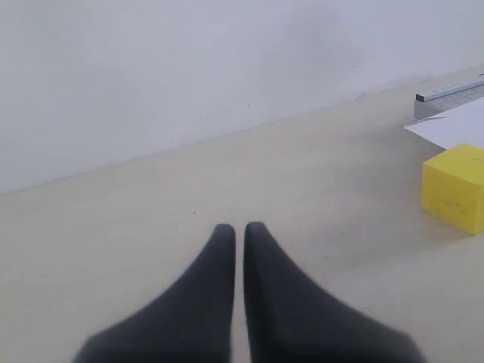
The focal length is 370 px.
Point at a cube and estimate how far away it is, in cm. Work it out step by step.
Position in the image: (455, 188)
Edge pixels: (452, 147), (452, 224)
Size in pixels = 224 - 147 = 77 px
Actual size ≈ 8.1 cm
Depth = focal length · actual size / size in pixels = 370 · 8.1 / 77 = 38.9 cm
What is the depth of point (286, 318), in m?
0.063
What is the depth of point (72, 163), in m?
0.655
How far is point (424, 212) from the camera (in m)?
0.409
